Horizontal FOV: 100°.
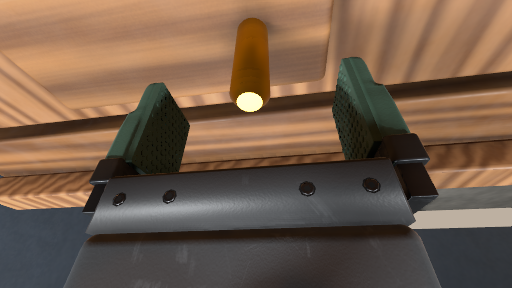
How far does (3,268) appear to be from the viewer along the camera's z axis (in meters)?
2.142

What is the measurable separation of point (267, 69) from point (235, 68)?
0.82 inches

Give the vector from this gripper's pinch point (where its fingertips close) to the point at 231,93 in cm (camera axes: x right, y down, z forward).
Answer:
(-1.4, -0.3, 0.4)

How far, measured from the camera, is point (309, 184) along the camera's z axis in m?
0.063

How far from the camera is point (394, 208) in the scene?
5.6cm

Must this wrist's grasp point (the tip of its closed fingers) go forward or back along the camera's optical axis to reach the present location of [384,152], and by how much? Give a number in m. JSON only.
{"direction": "back", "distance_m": 0.053}

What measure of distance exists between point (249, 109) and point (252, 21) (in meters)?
0.078

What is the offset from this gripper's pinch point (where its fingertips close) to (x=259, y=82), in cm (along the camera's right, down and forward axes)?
(0.4, -0.8, -0.3)

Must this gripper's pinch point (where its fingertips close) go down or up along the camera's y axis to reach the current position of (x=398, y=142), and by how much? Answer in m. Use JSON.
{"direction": "down", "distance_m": 0.028}

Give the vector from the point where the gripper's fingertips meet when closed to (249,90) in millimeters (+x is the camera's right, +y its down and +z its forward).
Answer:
(-2, -3, -4)

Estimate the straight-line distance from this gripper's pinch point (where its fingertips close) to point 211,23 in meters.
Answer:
0.089

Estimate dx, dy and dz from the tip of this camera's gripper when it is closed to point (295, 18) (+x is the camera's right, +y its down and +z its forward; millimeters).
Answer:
(33, -71, 40)

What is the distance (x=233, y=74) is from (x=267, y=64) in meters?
0.025

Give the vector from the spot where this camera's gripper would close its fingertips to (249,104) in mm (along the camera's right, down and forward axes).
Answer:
(-2, 4, 4)

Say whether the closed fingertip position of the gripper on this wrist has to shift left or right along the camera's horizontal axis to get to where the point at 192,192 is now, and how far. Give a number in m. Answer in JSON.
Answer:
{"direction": "left", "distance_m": 0.019}

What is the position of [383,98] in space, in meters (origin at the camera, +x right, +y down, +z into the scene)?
(0.051, -0.018, 0.086)

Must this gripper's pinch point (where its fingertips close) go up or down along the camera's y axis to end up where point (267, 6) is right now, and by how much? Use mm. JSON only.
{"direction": "up", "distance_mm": 76}

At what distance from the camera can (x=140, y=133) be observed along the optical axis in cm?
9.8

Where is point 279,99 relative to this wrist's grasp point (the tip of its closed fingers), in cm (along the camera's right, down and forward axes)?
(4.1, -4.7, 23.1)

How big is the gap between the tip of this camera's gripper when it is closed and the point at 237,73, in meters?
0.018
